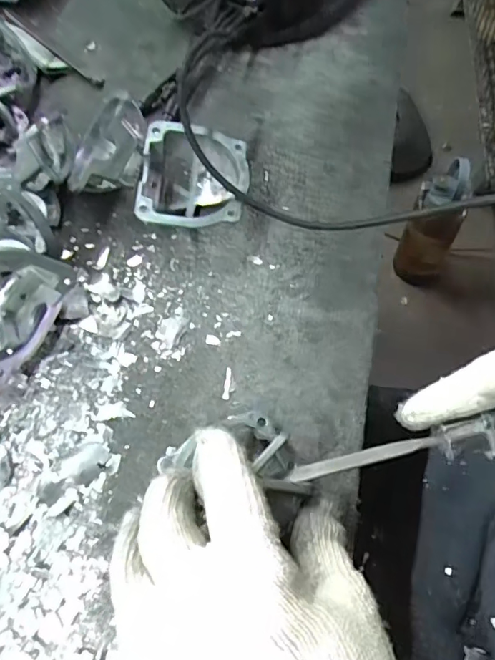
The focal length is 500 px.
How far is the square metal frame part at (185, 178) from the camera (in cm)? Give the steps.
Edge pixels: (140, 174), (250, 174)
True size ~ 8.4 cm
Apparent size = 250 - 140 = 110 px
Depth = focal length * true size / apparent size = 500 * 8.4 / 110 = 38.2 cm
